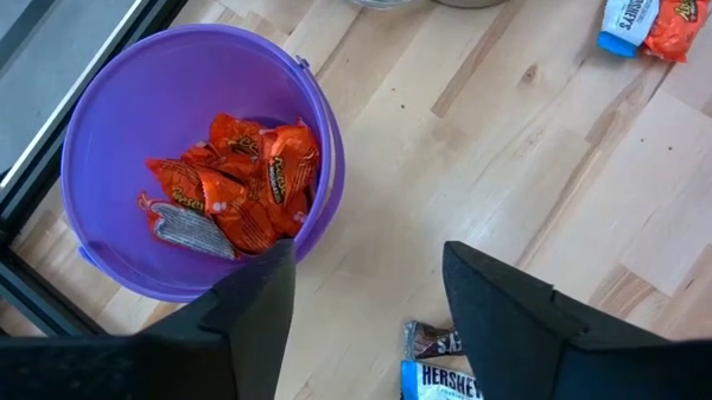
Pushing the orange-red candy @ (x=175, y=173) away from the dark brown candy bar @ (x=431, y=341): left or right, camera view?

left

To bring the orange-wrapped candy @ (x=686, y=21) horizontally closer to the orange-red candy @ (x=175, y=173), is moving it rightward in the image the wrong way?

yes

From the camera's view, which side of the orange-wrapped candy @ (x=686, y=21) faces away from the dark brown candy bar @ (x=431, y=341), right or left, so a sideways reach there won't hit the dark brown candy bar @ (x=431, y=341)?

right

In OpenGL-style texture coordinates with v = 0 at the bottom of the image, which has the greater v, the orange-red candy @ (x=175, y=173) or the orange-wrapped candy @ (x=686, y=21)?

the orange-wrapped candy

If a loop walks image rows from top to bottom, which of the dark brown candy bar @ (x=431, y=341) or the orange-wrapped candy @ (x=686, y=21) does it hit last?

the dark brown candy bar

